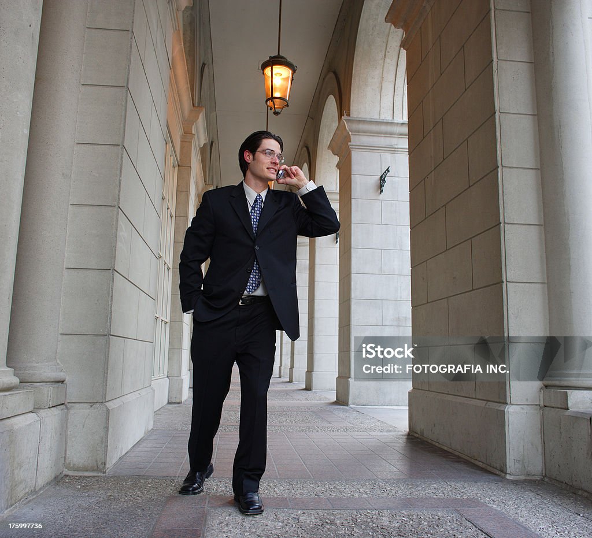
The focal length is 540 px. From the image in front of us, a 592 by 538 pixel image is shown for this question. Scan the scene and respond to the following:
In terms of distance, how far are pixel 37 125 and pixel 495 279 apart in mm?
2926

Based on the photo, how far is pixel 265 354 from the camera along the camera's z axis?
251 cm

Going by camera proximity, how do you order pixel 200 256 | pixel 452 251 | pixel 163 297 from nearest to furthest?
pixel 200 256
pixel 452 251
pixel 163 297

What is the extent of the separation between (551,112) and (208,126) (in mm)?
8942

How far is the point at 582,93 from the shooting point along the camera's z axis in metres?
3.45

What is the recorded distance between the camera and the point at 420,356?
15.7 feet

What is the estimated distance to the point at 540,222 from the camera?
3449mm

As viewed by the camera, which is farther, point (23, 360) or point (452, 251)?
point (452, 251)

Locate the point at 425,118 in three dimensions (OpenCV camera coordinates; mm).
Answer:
(1162, -1346, 4852)

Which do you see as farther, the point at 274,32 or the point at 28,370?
the point at 274,32

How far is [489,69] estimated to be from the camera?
3.64 meters

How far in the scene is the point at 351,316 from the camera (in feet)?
25.4

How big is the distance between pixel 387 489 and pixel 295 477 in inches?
21.9

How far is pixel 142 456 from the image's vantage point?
11.7 ft

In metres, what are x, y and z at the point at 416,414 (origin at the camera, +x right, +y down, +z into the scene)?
(1.06, 1.28, 4.76)

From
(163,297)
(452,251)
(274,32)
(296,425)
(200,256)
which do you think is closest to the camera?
(200,256)

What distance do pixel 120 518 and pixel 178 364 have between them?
17.2ft

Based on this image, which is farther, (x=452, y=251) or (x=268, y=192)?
(x=452, y=251)

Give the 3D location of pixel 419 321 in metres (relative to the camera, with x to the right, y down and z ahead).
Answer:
(1.10, 0.47, 4.84)

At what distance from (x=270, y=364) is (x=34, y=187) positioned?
5.67ft

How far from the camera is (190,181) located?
314 inches

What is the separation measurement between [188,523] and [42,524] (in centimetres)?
58

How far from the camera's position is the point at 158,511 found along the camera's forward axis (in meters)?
2.37
